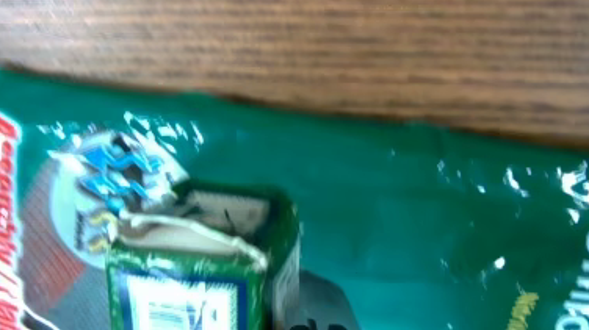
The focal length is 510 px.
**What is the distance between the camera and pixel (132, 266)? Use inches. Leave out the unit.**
3.5

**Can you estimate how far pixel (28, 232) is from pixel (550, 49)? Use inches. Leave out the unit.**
4.7

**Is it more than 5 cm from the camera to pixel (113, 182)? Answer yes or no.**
Yes

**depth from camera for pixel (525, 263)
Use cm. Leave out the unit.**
10.8

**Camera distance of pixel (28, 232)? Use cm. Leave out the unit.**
11.3

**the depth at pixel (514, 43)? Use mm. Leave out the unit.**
107

